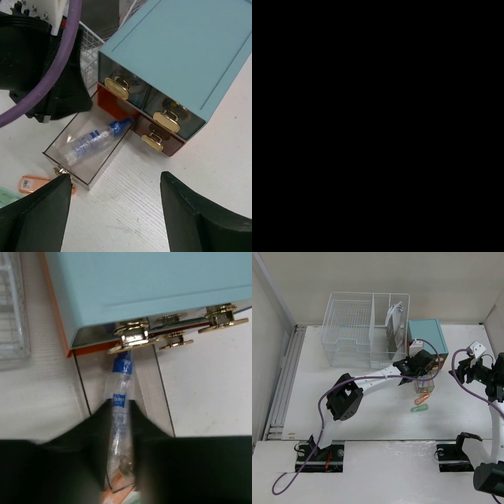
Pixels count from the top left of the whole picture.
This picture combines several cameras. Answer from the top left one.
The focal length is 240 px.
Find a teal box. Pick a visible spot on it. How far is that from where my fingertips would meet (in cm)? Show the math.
Where the fingertips would meet: at (115, 178), depth ≈ 14.9 cm
Teal box: at (189, 54), depth ≈ 31.5 cm
Ahead = object depth - fingertip depth = 31.5 - 14.9 = 16.6 cm
Right of the fingertips ≈ 9.2 cm
Down from the fingertips ≈ -14.1 cm
Straight-line distance = sqrt(ahead^2 + right^2 + down^2) = sqrt(16.6^2 + 9.2^2 + (-14.1)^2) = 23.6 cm
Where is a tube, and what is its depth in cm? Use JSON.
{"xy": [91, 139], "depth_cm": 40.5}
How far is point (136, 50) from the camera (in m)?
0.306
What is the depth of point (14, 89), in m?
0.217
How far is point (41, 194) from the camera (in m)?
0.106
